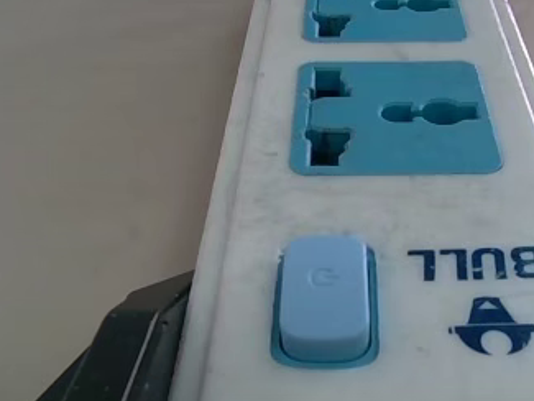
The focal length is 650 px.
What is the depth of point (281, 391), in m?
0.07
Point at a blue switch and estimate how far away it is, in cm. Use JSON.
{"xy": [324, 275], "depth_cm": 8.1}
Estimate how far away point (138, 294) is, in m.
0.09
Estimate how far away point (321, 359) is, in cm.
7.6
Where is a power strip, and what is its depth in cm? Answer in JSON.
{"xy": [413, 368], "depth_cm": 7.5}
